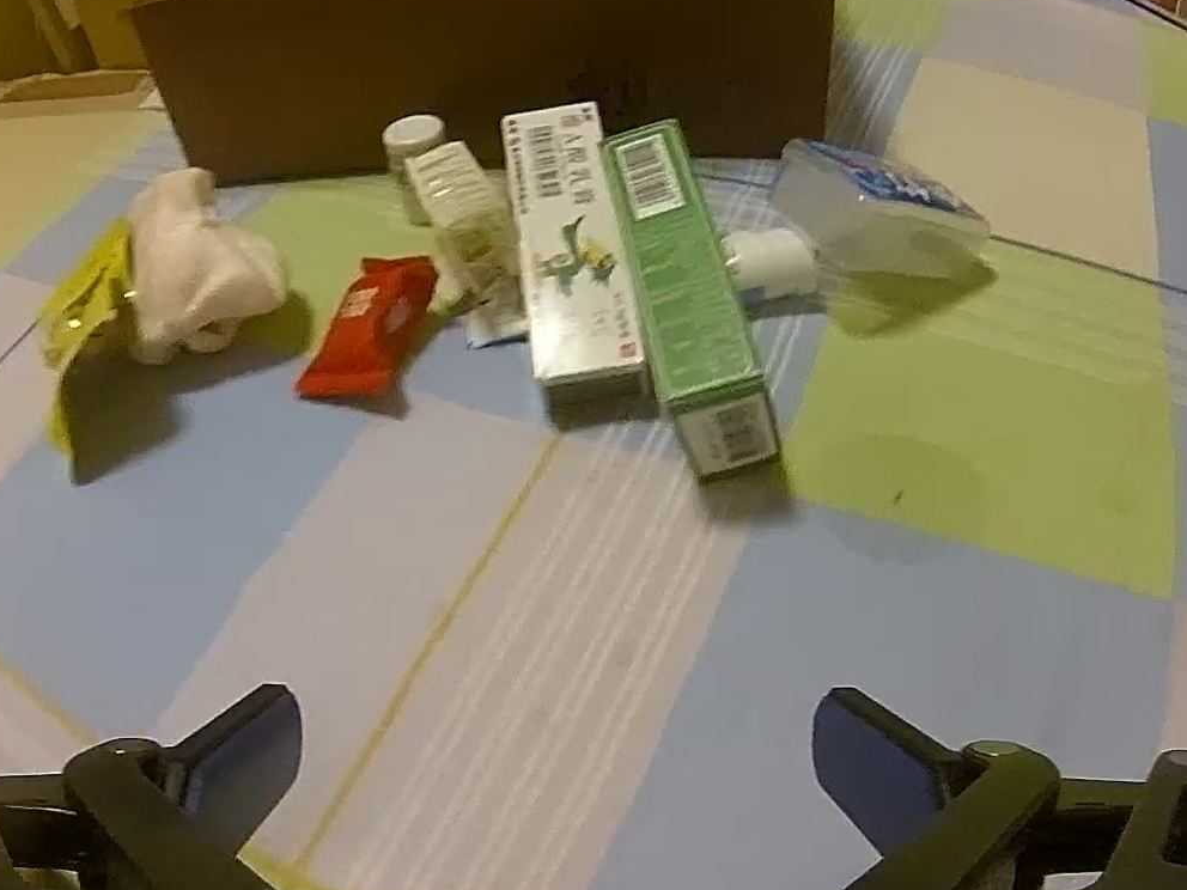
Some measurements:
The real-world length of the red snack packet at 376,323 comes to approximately 6.5 centimetres.
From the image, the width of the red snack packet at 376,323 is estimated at 3.3 centimetres.
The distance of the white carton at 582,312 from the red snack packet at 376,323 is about 8.1 centimetres.
